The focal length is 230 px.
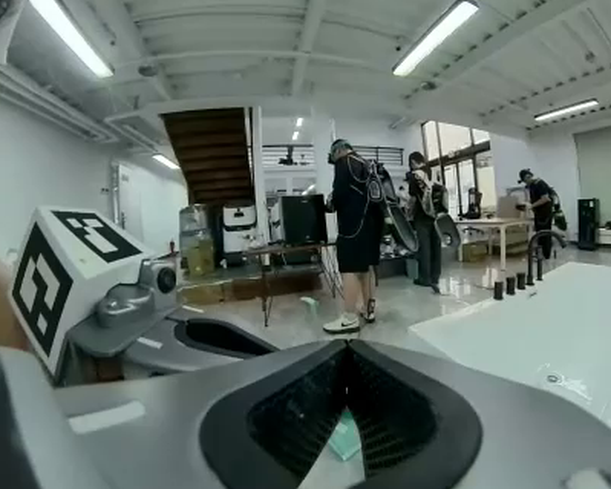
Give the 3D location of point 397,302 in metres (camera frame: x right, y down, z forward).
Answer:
(0.968, 0.639, 2.296)

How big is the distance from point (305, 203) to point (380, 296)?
138.9cm

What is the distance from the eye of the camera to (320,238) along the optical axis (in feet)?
7.079

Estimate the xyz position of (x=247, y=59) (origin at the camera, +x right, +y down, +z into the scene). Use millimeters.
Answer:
(-737, -2043, 2173)

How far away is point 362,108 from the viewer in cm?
302.6

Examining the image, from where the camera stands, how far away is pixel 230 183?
4.395 meters

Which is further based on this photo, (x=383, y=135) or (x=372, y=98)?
(x=383, y=135)

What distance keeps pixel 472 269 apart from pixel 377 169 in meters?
2.420

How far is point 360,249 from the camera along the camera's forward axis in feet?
6.000

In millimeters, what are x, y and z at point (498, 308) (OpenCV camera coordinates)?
(758, 272, 704)

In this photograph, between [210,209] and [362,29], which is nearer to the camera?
[362,29]

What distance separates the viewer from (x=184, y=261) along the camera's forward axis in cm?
350.6

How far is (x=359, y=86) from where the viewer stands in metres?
2.807

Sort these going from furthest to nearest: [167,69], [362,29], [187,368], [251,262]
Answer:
[251,262], [167,69], [362,29], [187,368]

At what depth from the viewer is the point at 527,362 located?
39.4 cm

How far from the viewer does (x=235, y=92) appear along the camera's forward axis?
267.8cm

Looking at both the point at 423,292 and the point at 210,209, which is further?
the point at 210,209

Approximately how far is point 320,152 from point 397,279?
6.810 ft

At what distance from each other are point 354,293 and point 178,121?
3.536m

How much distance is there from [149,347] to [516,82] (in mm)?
4291

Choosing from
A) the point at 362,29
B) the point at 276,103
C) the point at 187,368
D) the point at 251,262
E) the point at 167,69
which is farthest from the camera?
the point at 251,262

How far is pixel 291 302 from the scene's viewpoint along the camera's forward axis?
2735mm

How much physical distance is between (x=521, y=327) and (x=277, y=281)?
2.784 metres
